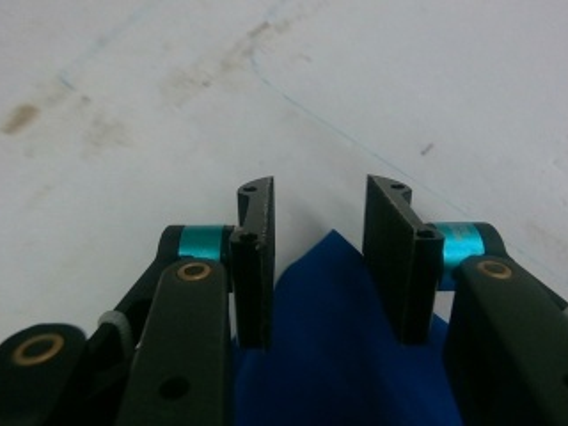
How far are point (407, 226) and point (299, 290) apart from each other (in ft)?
0.117

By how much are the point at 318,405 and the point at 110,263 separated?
3.06 inches

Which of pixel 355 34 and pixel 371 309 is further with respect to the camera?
pixel 355 34

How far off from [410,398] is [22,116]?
176mm

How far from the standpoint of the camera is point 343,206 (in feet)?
0.396

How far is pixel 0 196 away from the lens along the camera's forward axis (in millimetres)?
143

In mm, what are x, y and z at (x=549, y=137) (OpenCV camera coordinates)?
(83, -24, 120)

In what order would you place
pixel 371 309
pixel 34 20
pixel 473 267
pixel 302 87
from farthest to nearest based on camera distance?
1. pixel 34 20
2. pixel 302 87
3. pixel 371 309
4. pixel 473 267

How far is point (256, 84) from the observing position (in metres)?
0.147

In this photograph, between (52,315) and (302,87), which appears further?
(302,87)

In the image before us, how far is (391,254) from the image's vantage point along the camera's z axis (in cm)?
8.4

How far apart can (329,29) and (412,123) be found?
0.056m

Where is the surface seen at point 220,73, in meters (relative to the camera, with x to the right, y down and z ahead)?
(-0.025, -0.055, 0.152)

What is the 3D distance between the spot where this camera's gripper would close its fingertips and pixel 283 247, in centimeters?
1.1

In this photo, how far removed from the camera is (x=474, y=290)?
0.065 meters

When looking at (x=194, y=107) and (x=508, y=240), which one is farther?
(x=194, y=107)

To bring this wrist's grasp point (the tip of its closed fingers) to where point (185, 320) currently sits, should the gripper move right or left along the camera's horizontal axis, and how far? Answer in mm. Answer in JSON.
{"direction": "left", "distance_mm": 23}

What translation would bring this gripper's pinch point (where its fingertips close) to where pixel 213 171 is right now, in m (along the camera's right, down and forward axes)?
(-0.032, -0.021, 0.021)

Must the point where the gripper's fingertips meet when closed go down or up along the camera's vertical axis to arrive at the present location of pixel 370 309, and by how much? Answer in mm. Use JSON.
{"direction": "down", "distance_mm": 18}

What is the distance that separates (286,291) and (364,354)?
2.5cm

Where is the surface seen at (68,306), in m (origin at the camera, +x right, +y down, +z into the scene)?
(-0.068, 0.029, 0.121)

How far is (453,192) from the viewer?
4.61 inches

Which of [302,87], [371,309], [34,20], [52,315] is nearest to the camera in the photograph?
[371,309]

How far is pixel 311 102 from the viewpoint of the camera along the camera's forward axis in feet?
0.458

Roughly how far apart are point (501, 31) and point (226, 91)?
4.09 inches

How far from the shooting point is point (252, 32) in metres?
0.159

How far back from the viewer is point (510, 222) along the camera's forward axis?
111 mm
